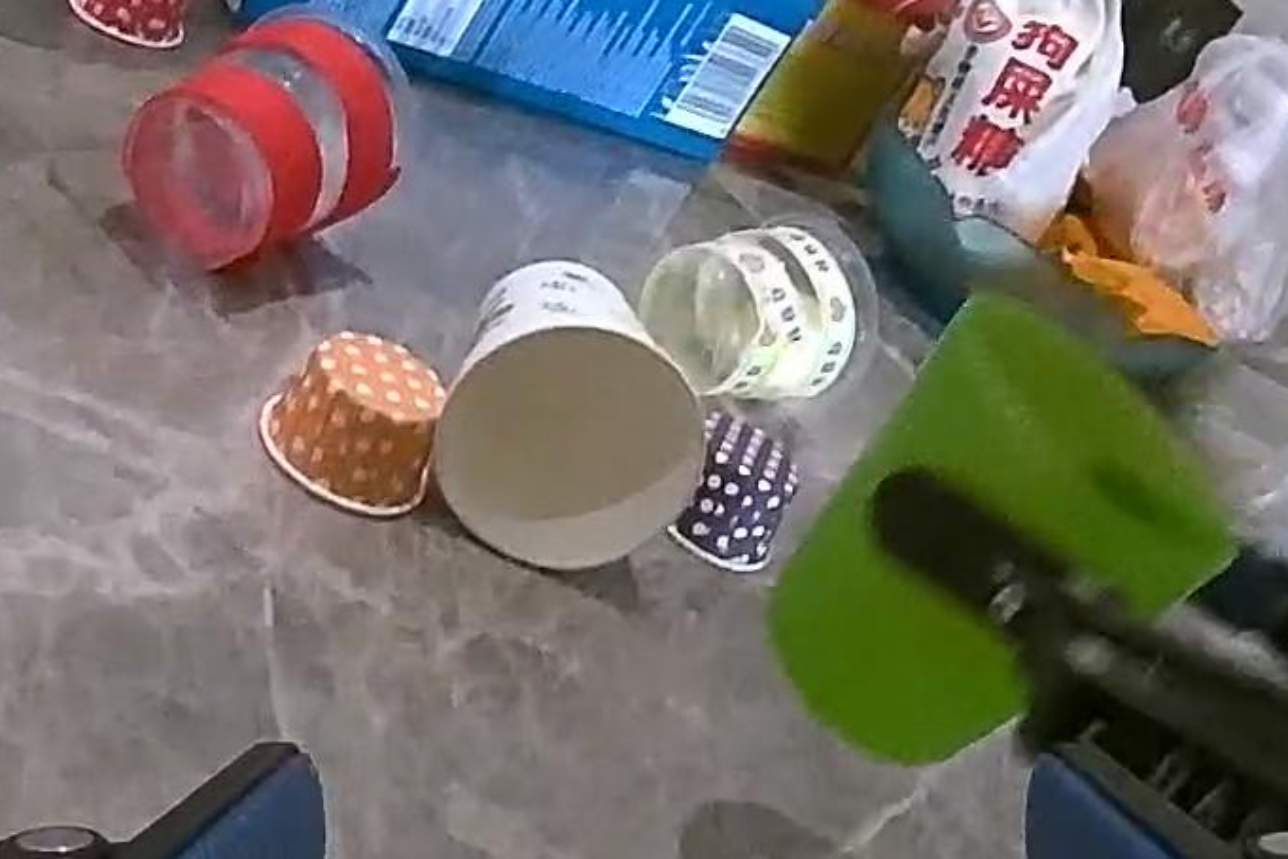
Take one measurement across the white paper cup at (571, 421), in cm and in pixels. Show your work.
Actual span ≈ 7.0 cm
Edge pixels: (456, 371), (697, 477)
Apparent span = √((697 − 456)² + (477 − 371)²) = 263 px
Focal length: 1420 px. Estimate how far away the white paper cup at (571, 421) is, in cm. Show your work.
Distance from the camera = focal length × actual span / apparent span = 1420 × 7.0 / 263 = 37.8 cm
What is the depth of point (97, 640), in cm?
27.2
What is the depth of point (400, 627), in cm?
33.1
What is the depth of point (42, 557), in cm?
28.1
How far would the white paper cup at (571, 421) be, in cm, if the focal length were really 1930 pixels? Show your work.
Distance from the camera = focal length × actual span / apparent span = 1930 × 7.0 / 263 = 51.4 cm
